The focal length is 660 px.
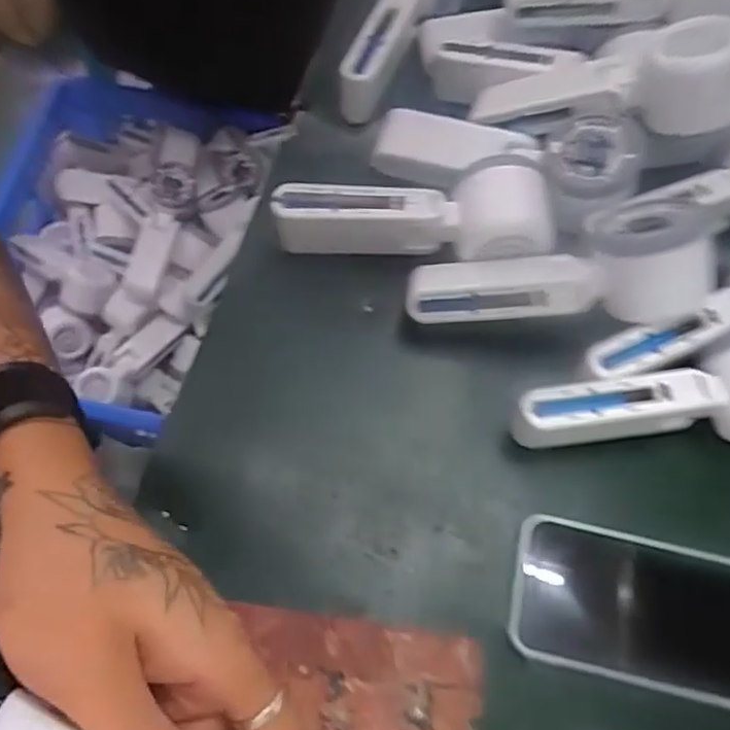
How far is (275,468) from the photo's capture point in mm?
369

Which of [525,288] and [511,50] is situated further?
[511,50]

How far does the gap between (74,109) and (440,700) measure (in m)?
0.901

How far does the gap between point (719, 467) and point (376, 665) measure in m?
0.225

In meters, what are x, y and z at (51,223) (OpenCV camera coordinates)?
(-0.430, -0.192, 0.909)

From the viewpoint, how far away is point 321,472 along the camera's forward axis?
0.371m

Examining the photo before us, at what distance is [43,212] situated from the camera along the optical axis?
0.912 metres

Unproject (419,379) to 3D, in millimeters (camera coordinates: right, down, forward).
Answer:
(34, 9, 404)

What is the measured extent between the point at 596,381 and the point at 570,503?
0.227 ft

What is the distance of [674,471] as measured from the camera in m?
0.368

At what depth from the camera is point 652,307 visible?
0.376 m

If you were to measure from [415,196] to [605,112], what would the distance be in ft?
0.424

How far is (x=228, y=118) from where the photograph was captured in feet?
2.840

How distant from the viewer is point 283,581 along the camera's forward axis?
0.347 metres

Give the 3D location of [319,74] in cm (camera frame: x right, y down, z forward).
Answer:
(-3.4, -21.9, 50.7)

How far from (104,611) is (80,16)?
0.783 metres

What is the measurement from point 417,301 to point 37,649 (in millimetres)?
258

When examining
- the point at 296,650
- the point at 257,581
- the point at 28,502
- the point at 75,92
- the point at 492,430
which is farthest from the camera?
the point at 75,92

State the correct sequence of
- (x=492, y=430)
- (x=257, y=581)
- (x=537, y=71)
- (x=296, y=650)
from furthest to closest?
(x=537, y=71) > (x=492, y=430) > (x=257, y=581) > (x=296, y=650)

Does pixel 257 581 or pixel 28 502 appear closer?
pixel 28 502

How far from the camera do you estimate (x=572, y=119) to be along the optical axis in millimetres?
416

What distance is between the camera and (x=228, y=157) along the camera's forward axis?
829 millimetres

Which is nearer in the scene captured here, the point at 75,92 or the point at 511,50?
the point at 511,50
